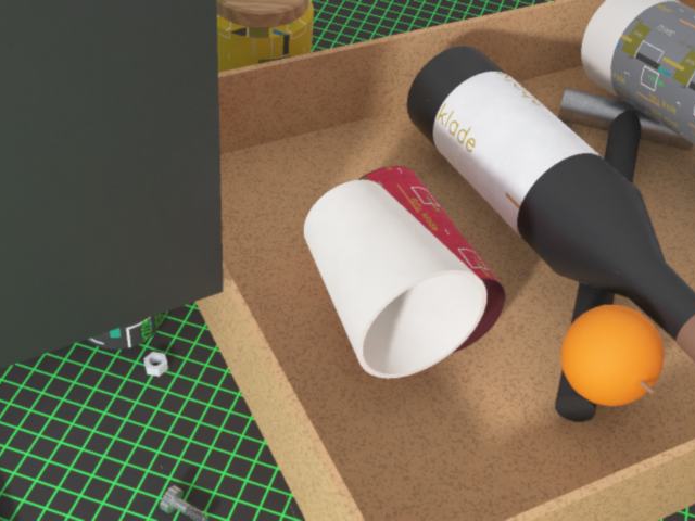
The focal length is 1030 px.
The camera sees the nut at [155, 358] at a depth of 65.3 cm.
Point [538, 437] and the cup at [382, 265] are 15.9 cm apart.
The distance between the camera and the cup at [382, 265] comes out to 56.3 cm.
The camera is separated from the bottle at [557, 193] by 65.6 cm.
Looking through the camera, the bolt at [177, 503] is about 57.6 cm away.
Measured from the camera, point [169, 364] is 65.5 cm away.
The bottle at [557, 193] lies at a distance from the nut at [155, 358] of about 27.5 cm.
